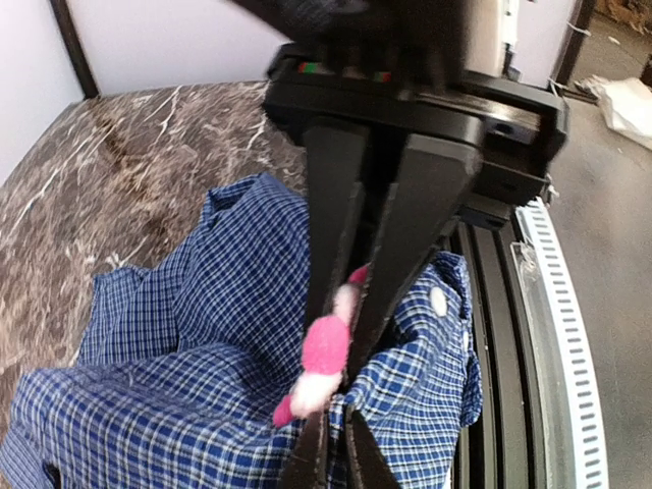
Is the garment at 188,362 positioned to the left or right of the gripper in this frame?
left

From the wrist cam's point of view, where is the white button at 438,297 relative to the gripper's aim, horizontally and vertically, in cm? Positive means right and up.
[4.6, 1.1]

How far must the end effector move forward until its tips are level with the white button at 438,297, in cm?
5.4

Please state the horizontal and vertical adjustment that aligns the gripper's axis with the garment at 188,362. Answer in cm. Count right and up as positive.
[-6.3, -2.2]

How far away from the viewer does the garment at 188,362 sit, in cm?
14.6

